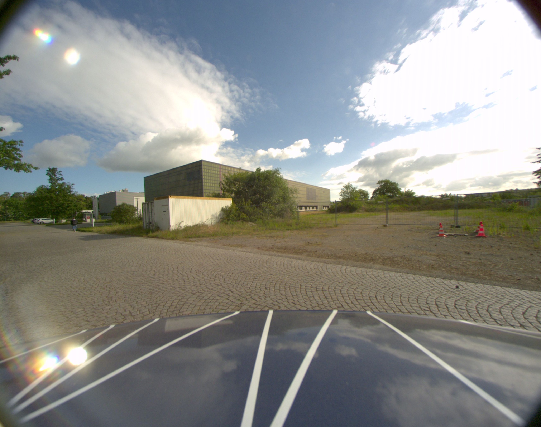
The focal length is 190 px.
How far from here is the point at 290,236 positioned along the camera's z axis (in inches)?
459

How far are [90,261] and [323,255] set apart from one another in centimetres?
864

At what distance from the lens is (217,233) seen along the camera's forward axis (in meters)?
12.8

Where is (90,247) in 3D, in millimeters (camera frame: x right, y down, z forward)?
(-9607, 1712, 10099)

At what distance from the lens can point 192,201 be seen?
597 inches

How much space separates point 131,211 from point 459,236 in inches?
1283

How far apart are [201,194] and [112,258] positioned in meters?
26.3

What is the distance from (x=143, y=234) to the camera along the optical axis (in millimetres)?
13727

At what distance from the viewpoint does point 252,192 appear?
2142 cm

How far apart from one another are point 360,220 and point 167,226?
18836mm

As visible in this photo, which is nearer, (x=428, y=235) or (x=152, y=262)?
(x=152, y=262)

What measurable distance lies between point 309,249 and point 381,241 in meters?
3.75

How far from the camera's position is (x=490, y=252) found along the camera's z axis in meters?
6.37

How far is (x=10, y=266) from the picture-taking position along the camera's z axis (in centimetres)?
699

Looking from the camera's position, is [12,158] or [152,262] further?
[12,158]

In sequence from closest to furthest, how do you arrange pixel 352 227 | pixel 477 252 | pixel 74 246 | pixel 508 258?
1. pixel 508 258
2. pixel 477 252
3. pixel 74 246
4. pixel 352 227

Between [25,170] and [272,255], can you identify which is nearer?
[272,255]

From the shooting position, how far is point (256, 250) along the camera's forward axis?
787cm

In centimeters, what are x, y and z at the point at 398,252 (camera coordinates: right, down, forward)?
(455, 132, 679)

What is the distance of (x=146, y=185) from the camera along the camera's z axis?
44837 millimetres

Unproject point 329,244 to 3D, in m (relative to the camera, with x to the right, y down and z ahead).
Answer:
(2.62, 1.33, 8.64)

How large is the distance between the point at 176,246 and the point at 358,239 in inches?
364

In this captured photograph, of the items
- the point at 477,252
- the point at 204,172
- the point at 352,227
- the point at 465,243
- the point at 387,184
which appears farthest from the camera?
the point at 387,184
